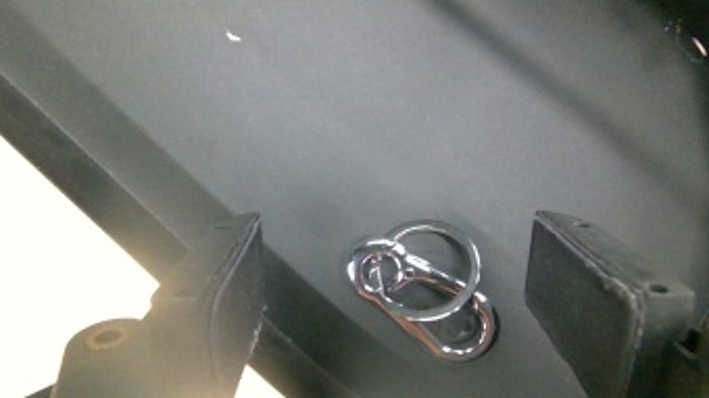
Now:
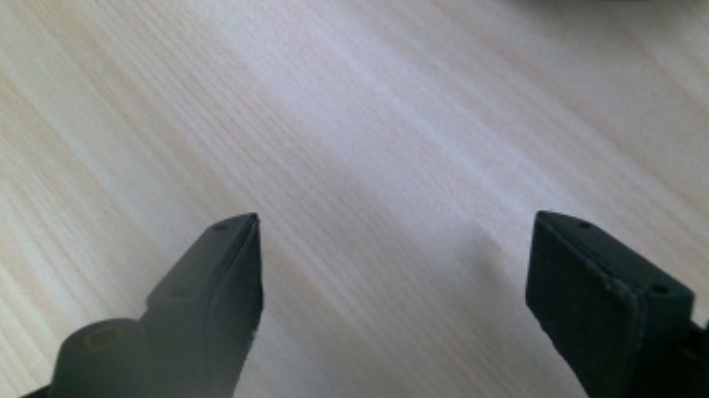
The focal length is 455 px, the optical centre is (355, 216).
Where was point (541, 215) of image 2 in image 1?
on the gripper
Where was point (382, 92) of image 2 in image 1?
out of view
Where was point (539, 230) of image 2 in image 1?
on the gripper
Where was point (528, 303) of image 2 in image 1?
on the gripper
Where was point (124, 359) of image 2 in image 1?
on the gripper
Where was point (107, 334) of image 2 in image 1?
on the gripper
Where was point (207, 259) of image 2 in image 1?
on the gripper
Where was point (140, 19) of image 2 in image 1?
out of view
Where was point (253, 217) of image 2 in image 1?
on the gripper
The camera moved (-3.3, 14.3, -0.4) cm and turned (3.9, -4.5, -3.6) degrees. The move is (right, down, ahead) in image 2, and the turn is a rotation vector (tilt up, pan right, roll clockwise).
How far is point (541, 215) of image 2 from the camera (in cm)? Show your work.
Same point in image 1: it moves with the camera, so can't triangulate
Depth ≈ 9.3 cm
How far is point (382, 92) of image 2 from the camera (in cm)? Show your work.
Same point in image 1: out of view, so can't triangulate
Depth ≈ 13.5 cm
